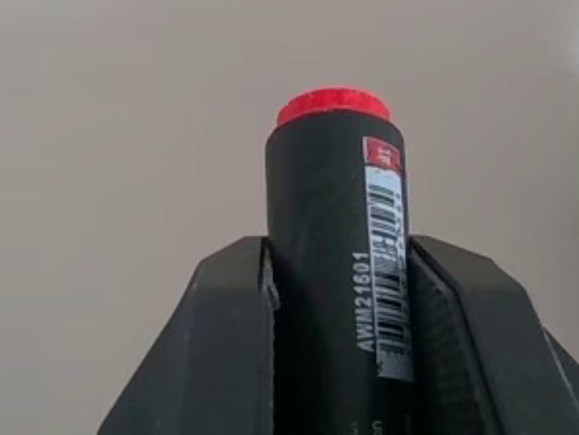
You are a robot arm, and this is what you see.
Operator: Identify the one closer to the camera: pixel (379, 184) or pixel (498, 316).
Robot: pixel (498, 316)
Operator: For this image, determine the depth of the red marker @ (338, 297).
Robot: approximately 0.084m
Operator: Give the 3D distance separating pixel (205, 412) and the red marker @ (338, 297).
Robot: approximately 0.026m
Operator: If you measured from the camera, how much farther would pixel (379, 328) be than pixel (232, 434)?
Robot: approximately 0.022m
